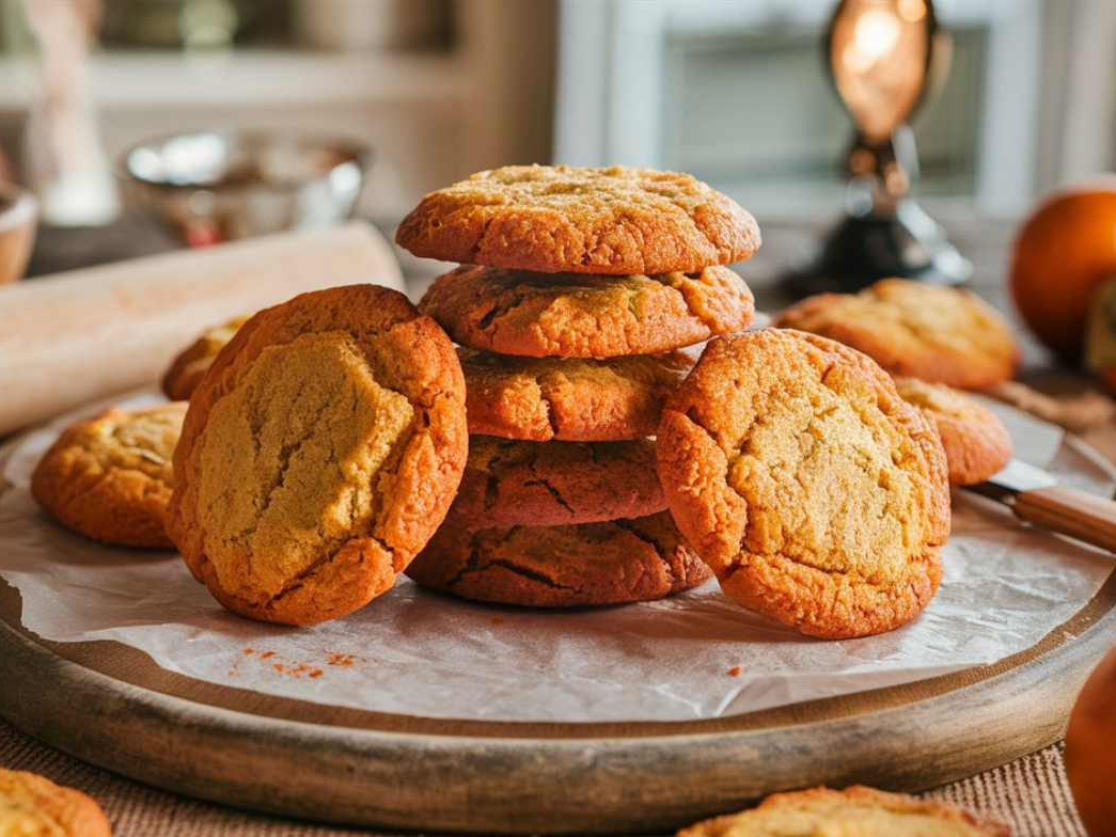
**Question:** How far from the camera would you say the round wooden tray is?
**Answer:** Roughly 47.5 centimeters

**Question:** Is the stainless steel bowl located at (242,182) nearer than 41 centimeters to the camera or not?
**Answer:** Nope

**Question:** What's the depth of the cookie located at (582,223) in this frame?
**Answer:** Roughly 52.0 centimeters

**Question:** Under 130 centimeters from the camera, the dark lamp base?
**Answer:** Yep

